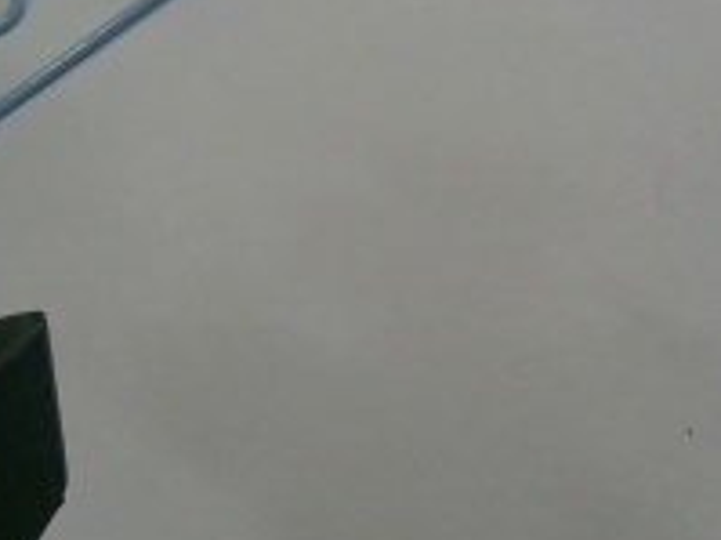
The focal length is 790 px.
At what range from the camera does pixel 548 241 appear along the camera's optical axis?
0.226 metres

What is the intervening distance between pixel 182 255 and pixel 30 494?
151 mm

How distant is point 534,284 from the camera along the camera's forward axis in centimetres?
21.8

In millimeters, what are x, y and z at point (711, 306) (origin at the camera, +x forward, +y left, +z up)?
(212, -95, -10)

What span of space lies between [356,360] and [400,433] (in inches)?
0.92

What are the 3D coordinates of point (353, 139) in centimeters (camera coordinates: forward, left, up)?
(25.0, 0.2, 4.1)

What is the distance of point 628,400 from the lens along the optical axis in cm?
19.9

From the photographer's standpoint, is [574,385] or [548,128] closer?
[574,385]

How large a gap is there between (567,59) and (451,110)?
0.147ft

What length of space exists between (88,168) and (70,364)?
0.069m

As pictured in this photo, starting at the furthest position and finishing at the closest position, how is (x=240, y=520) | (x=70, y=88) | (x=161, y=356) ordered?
(x=70, y=88) → (x=161, y=356) → (x=240, y=520)

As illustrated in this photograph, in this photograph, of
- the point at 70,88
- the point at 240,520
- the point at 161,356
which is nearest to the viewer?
the point at 240,520

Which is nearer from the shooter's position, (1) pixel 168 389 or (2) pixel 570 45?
(1) pixel 168 389

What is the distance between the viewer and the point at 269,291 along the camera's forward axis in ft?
0.728

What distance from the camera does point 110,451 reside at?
0.199m

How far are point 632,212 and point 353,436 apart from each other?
105 mm

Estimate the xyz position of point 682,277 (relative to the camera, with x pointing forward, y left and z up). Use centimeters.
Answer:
(21.7, -8.9, -0.2)

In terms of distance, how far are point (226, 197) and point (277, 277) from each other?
0.110ft

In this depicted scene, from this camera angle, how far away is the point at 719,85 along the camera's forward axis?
0.254m

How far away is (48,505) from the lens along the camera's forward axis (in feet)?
0.283

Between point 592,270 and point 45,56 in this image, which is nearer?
point 592,270

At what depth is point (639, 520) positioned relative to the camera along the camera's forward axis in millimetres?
183

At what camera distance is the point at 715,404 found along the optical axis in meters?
0.197
